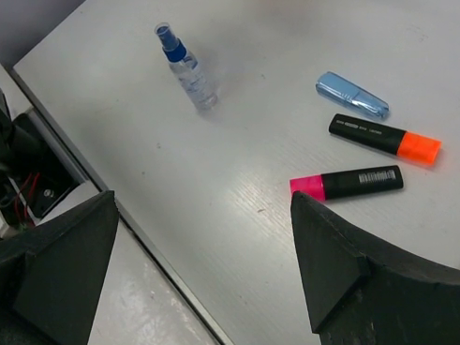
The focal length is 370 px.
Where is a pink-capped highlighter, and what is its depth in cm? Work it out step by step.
Location: (347, 182)
Edge pixels: (344, 172), (348, 197)
Apparent size = sqrt((348 - 344)^2 + (197 - 172)^2) = 25 px
Physical size: about 2.4 cm
Distance from the camera = focal length * physical size / apparent size = 370 * 2.4 / 25 = 35.5 cm
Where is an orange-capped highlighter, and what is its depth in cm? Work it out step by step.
Location: (382, 138)
Edge pixels: (330, 125), (438, 154)
Apparent size = sqrt((438 - 330)^2 + (154 - 125)^2) = 112 px
Physical size: about 10.4 cm
Distance from the camera = focal length * physical size / apparent size = 370 * 10.4 / 112 = 34.4 cm
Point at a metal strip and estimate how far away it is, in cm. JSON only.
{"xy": [173, 276], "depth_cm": 38.4}
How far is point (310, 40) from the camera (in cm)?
46.8
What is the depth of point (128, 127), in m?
0.506
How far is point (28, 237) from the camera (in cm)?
9.5
